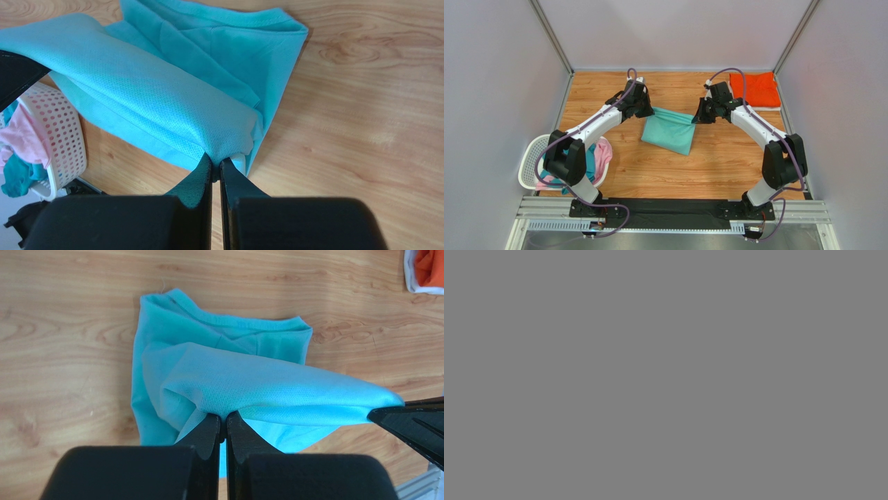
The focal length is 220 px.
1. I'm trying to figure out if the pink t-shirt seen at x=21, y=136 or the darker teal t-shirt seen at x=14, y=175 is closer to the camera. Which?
The pink t-shirt
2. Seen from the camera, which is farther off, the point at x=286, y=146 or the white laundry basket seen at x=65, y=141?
The white laundry basket seen at x=65, y=141
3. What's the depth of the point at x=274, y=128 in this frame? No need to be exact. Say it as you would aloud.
Twenty-five centimetres
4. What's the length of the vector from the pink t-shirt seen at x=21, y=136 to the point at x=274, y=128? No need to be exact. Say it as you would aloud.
Thirty-eight centimetres
